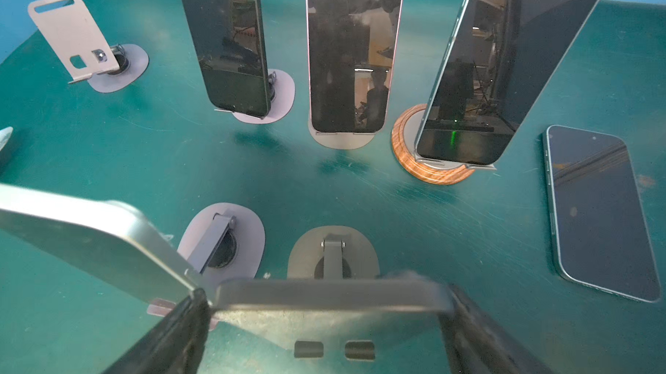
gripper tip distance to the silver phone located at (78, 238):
0.088m
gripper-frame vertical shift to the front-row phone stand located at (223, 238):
down by 0.080m
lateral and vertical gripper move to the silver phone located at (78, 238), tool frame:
left by 0.085m, up by 0.024m
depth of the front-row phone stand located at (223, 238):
0.233m
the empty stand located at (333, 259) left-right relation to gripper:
right
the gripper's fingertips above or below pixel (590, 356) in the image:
above
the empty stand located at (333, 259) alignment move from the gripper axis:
right by 0.014m, down by 0.080m
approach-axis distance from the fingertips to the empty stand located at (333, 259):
0.091m
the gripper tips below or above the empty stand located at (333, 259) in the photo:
below
